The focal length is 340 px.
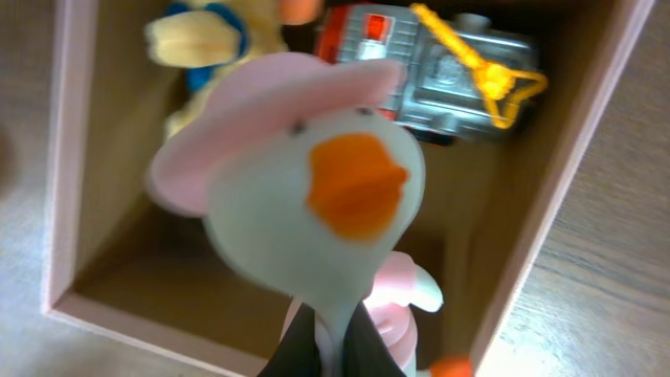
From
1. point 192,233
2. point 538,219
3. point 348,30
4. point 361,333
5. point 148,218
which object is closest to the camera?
point 361,333

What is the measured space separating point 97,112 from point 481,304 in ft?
0.593

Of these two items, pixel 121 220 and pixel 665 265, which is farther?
pixel 665 265

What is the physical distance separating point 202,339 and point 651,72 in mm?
281

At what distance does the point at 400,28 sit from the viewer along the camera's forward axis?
0.137 m

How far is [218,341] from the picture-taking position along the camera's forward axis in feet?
0.516

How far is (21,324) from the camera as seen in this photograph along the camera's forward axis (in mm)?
286

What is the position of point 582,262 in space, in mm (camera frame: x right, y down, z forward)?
(163, 49, 218)

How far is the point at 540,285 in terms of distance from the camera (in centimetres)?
22.4

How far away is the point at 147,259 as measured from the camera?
0.686 feet

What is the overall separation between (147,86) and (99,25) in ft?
0.133

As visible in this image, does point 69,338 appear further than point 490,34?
Yes

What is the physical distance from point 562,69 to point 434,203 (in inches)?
4.28

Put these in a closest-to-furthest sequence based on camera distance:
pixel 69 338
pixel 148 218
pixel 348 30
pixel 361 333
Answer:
pixel 361 333 < pixel 348 30 < pixel 148 218 < pixel 69 338

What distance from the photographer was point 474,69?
0.131 meters

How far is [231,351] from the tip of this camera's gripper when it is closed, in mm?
85

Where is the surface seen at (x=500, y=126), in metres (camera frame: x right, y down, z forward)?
(0.067, -0.024, 0.134)

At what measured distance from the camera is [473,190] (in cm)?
20.5

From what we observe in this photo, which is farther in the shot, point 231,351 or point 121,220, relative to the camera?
point 121,220

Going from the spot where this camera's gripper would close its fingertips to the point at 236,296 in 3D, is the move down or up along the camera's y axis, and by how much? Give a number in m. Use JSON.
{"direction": "down", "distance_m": 0.028}

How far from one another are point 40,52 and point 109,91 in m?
0.148

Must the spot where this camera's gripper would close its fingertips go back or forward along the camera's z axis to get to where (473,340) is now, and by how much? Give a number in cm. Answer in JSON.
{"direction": "forward", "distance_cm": 4.1}

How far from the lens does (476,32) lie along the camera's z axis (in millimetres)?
136

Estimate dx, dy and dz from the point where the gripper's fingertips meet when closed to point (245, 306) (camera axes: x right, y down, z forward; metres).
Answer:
(-0.048, 0.031, 0.094)

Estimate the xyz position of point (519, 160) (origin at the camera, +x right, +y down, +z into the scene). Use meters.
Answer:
(0.080, -0.011, 0.144)

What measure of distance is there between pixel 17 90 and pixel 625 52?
349 mm

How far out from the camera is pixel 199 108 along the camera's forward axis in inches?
6.40
